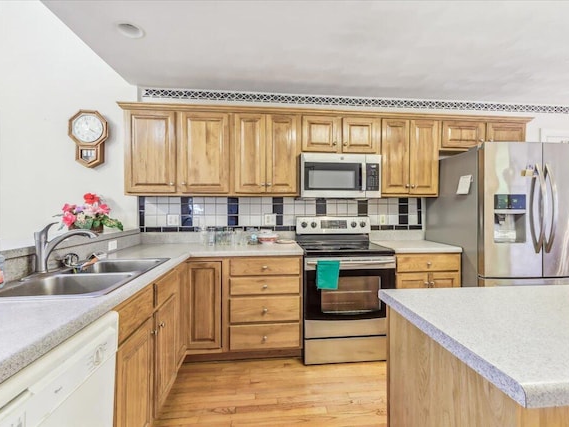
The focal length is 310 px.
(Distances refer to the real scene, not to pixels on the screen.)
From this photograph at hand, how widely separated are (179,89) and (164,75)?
0.94ft

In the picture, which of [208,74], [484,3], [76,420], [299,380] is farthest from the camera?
[208,74]

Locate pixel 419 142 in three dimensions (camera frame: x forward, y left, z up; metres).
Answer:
(2.83, -1.25, 0.66)

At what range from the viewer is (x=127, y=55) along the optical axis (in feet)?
7.49

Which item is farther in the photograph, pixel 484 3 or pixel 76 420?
pixel 484 3

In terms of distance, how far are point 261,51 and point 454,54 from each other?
1.42 metres

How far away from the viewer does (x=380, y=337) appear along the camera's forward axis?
243 cm

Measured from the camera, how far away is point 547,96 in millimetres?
3026

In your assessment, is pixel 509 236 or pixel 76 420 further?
pixel 509 236

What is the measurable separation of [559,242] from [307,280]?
2021mm

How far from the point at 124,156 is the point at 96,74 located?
2.90 ft

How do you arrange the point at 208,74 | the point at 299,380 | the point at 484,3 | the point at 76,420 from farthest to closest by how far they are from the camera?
the point at 208,74
the point at 299,380
the point at 484,3
the point at 76,420

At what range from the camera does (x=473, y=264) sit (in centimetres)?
246

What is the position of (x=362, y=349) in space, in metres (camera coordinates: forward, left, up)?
(2.42, -0.62, -1.07)

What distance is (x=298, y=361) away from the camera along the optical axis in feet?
8.08

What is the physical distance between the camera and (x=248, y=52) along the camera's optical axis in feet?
7.34

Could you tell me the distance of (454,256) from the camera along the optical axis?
102 inches

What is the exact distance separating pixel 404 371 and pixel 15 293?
1.55 m

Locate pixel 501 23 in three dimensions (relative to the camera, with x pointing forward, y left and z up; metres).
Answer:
(1.86, -1.33, 1.16)

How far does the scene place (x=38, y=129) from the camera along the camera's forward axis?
276 centimetres

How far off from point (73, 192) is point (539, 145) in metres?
3.94

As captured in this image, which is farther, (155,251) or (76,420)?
(155,251)

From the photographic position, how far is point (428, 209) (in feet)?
10.3
